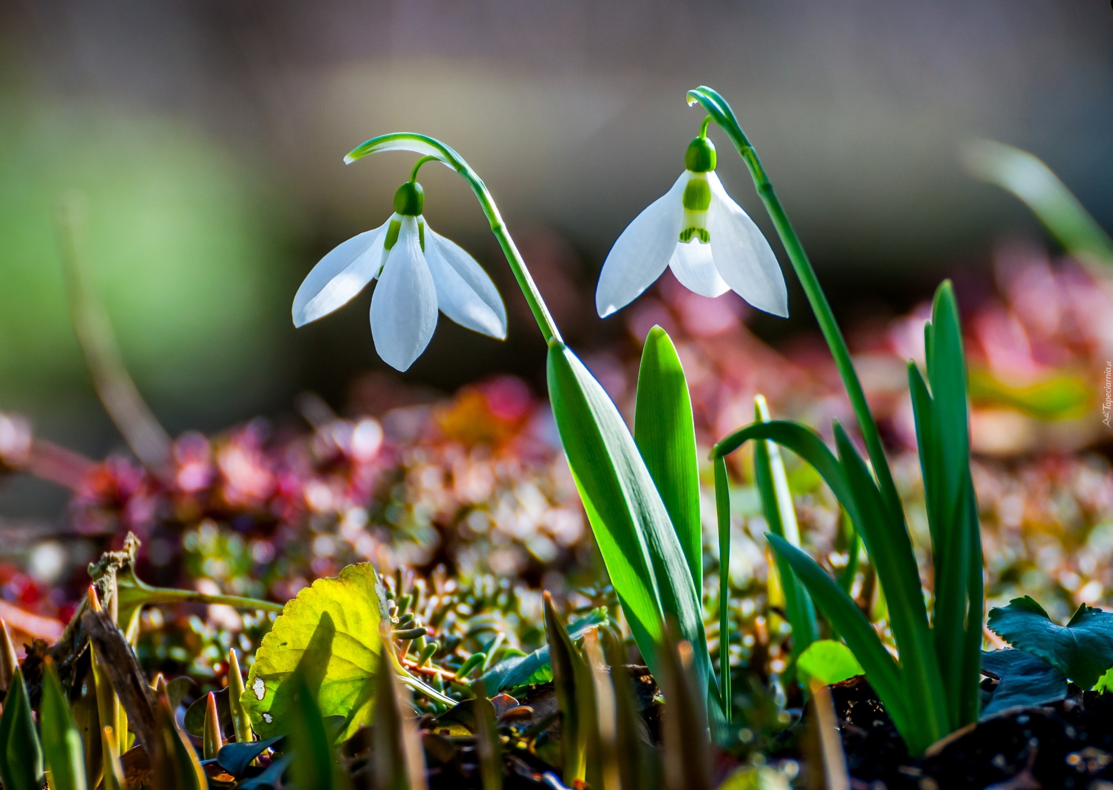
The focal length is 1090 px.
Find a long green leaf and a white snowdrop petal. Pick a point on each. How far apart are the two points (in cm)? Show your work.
Long green leaf: pixel (952, 506), depth ≈ 16.7 cm
White snowdrop petal: pixel (403, 302), depth ≈ 17.5 cm
Offset in the image plane ≈ 9.1 cm
Depth offset = 17.5 - 16.7 = 0.8 cm
Straight-line distance = √(offset in the image plane² + depth offset²) = √(9.1² + 0.8²) = 9.1 cm
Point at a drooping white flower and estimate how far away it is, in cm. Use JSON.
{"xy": [404, 284], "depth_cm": 17.6}
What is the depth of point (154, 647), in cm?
24.6
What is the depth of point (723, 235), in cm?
17.6
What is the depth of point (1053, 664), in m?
0.17
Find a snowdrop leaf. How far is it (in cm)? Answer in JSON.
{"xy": [624, 511], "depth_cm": 16.9}
